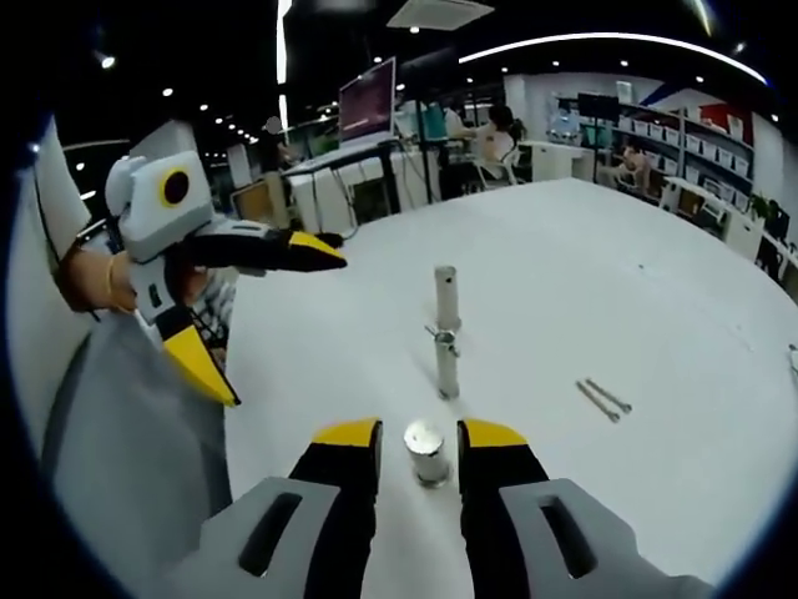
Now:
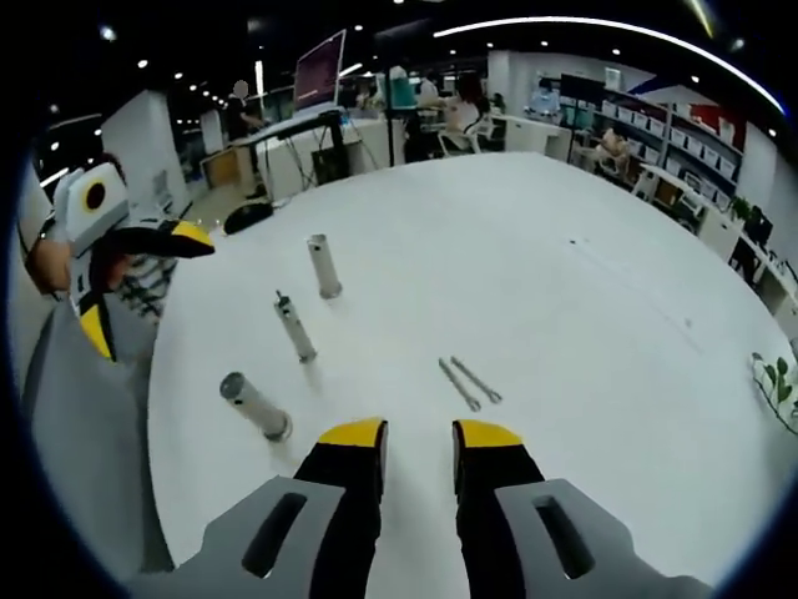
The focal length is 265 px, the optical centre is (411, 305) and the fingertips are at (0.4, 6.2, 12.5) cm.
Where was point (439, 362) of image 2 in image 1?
[577, 384]
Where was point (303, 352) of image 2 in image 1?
[447, 388]
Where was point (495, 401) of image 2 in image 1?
[627, 412]
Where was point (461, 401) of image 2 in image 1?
[601, 415]
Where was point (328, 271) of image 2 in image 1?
[452, 305]
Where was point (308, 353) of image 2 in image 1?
[453, 390]
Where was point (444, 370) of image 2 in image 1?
[582, 390]
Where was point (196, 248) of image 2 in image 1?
[320, 261]
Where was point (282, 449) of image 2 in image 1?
[436, 494]
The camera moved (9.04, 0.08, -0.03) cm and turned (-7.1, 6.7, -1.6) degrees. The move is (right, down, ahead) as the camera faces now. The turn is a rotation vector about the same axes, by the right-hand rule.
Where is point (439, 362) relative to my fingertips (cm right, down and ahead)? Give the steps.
Match in image 1: (577, 384)
Lens distortion: too large to triangulate
Depth by eye ≈ 20.4 cm
Right of the camera = (x - centre x) × depth / focal length = (439 - 411) × 20.4 / 265 = 2.2 cm
Down from the camera = (y - centre y) × depth / focal length = (362 - 305) × 20.4 / 265 = 4.4 cm
Offset = (right, down, depth) - fingertips = (2.2, 4.4, 20.4) - (0.4, 6.2, 12.5) = (1.8, -1.8, 7.9) cm
Would closing now pinch that exact spot? no
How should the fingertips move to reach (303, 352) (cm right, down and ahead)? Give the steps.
Match in image 1: (447, 388)
Lens distortion: too large to triangulate
Depth by eye ≈ 20.1 cm
Right of the camera ≈ -8.9 cm
Down from the camera ≈ 3.9 cm
Offset = (right, down, depth) - fingertips = (-8.9, 3.9, 20.1) - (0.4, 6.2, 12.5) = (-9.3, -2.3, 7.6) cm
Would closing now pinch that exact spot? no
